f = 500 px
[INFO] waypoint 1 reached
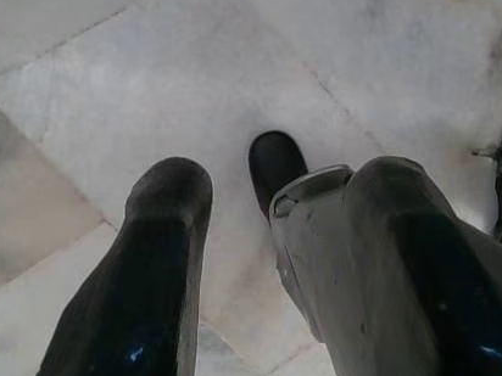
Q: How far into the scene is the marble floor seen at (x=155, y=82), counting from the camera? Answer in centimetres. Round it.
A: 59
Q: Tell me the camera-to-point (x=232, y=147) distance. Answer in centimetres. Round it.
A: 61
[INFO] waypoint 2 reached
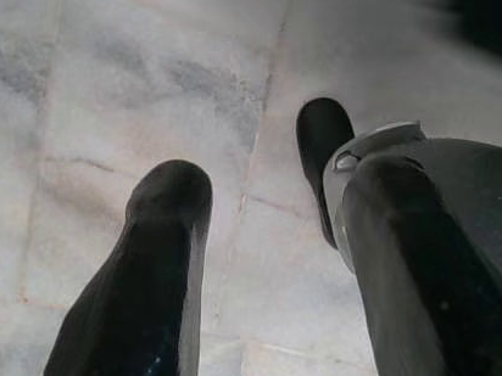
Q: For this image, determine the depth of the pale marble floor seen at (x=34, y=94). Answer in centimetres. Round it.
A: 59
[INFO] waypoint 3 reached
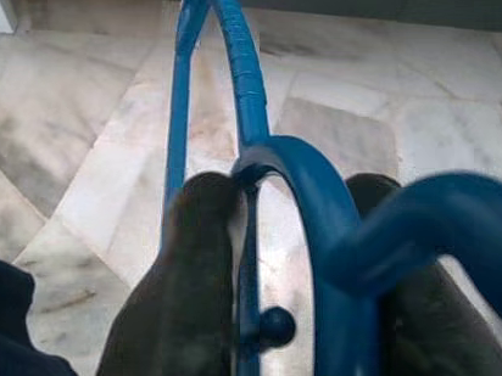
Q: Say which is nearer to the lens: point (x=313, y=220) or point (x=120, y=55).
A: point (x=313, y=220)
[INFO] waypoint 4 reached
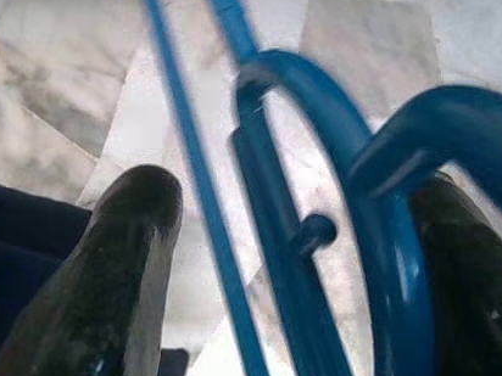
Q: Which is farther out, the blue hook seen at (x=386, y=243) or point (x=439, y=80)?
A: point (x=439, y=80)
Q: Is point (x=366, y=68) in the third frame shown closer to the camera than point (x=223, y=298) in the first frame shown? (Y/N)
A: N
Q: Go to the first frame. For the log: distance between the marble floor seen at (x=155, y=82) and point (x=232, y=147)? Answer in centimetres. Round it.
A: 12
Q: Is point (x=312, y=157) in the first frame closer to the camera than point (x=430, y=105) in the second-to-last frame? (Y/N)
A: Y
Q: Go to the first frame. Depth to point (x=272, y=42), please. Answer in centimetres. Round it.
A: 59
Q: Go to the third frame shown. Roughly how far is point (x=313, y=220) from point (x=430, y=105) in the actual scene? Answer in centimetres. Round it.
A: 103
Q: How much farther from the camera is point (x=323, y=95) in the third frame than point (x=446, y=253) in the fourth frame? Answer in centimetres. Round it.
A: 94
